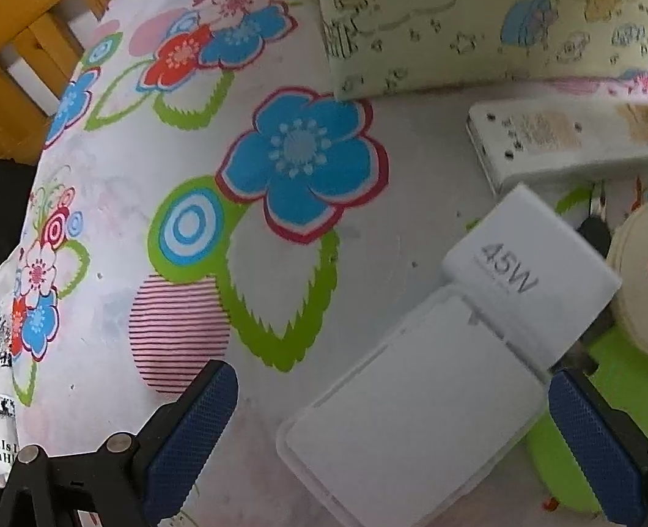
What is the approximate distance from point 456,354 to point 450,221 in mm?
66

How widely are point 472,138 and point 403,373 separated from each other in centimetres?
11.8

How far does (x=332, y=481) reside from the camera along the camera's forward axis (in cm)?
10.4

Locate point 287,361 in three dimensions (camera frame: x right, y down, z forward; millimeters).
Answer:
(-16, 40, 150)

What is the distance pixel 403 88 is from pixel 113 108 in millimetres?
206

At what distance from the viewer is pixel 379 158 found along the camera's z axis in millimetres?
172

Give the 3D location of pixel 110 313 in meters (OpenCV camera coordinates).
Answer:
(-0.113, 0.026, 0.173)

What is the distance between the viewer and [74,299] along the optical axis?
0.592 ft

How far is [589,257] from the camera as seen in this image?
0.369 feet

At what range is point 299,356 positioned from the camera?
15.0 cm

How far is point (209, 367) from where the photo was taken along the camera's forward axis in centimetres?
10.7

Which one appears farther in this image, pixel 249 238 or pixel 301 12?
pixel 301 12

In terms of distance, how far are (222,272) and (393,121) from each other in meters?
0.111

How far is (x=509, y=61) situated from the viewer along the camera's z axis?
157 mm

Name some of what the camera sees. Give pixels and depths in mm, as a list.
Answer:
- yellow-green fabric box (484,12): 128 mm
- white power strip (570,144): 138 mm
- flat white case (415,431): 105 mm
- counter (154,148): 203 mm

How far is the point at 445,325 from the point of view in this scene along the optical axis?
0.382ft

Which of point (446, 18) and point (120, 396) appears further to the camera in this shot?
point (120, 396)
